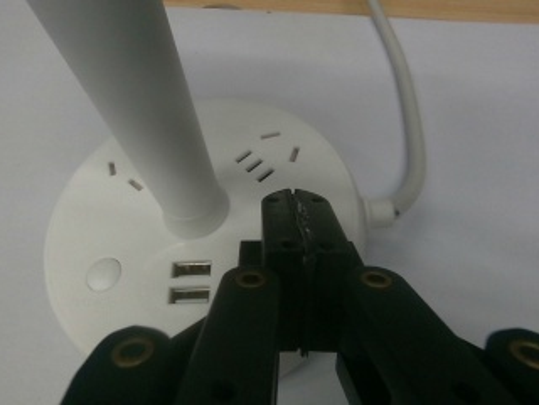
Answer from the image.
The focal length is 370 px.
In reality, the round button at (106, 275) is 1.2 centimetres wide.
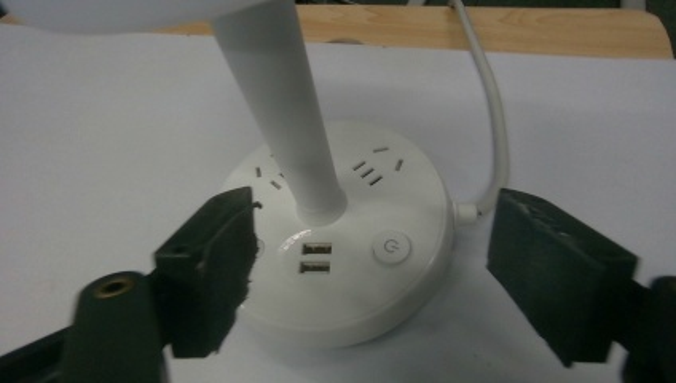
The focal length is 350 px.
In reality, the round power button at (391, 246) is 1.6 centimetres wide.
